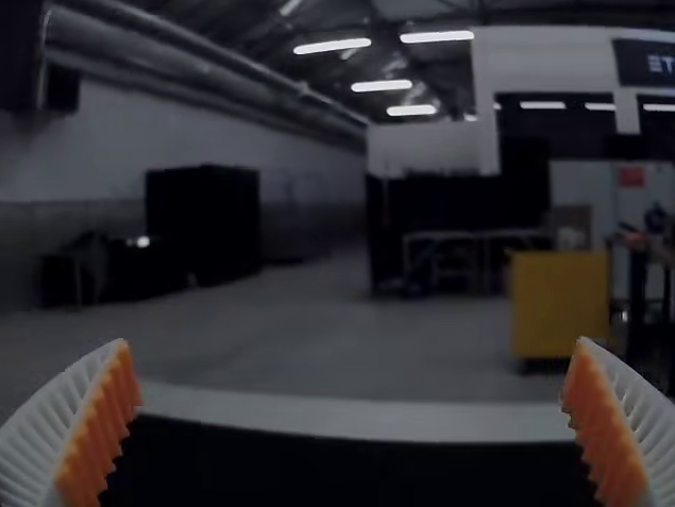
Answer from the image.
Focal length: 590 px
Looking through the camera, the spot at pixel (502, 53) is about 5.57 m away.
The spot at pixel (546, 284) lies at roughly 3.48 m from the camera.
Of the two, the spot at pixel (539, 436) and the spot at pixel (648, 45), the one nearest the camera is the spot at pixel (539, 436).
The spot at pixel (634, 180) is at a depth of 4.96 m.
Measured from the camera, the spot at pixel (621, 55) is 4.92 m away.
The depth of the spot at pixel (525, 283) is 3.55 m.
The spot at pixel (539, 436) and the spot at pixel (525, 283) are 2.74 m apart.
